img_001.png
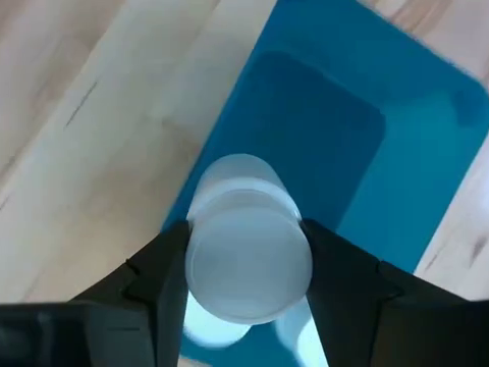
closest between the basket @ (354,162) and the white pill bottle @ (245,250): The white pill bottle.
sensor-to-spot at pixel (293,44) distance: 21cm.
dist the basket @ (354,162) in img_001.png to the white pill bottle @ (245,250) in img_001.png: 17cm.
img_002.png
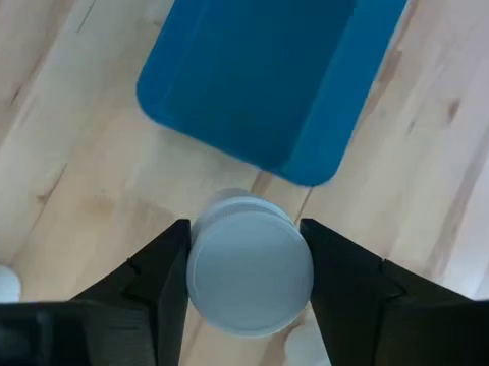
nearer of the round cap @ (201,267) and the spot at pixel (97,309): The spot at pixel (97,309).
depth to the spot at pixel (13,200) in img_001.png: 19cm.
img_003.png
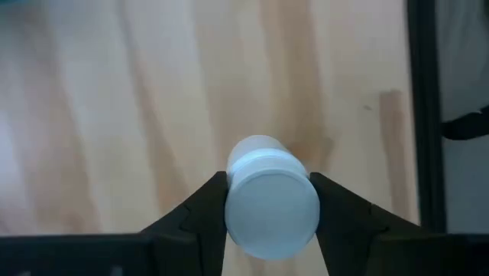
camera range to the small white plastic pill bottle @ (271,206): 9cm.
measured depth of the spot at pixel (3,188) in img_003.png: 17cm.
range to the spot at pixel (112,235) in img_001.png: 20cm.
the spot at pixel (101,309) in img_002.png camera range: 4cm.
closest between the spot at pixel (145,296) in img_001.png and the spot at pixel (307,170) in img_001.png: The spot at pixel (145,296) in img_001.png.
